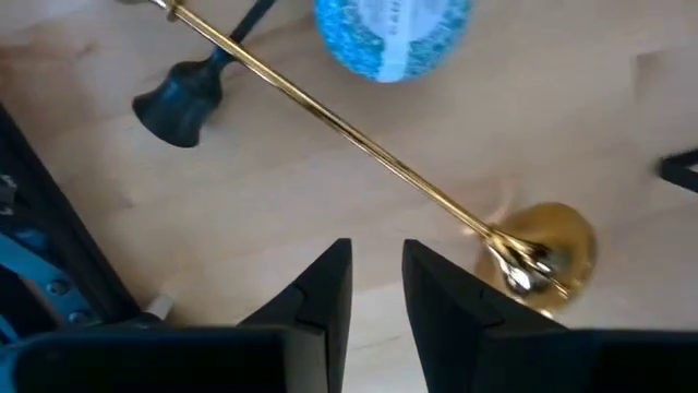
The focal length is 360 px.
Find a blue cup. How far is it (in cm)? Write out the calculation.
Pixel: (394, 32)
Opposite edges: (324, 41), (454, 41)
Apparent size = 454 - 324 = 130 px
Physical size ≈ 4.8 cm
Depth = focal length · physical size / apparent size = 360 · 4.8 / 130 = 13.3 cm
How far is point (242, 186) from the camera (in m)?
0.189
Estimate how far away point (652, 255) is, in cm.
21.9
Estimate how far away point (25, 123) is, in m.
0.171
